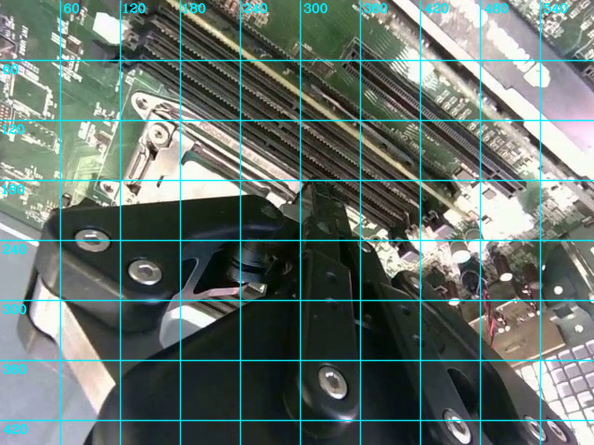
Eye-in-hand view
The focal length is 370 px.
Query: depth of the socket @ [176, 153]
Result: 6.4 inches.
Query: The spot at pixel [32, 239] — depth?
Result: 8.5 inches.
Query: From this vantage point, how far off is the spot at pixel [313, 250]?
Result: 3.9 inches.
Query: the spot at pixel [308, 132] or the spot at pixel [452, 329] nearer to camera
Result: The spot at pixel [452, 329].
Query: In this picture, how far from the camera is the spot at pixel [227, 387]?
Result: 2.4 inches.
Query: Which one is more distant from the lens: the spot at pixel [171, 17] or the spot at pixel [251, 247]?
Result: The spot at pixel [171, 17].
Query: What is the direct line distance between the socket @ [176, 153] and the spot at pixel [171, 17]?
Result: 2.2 inches.
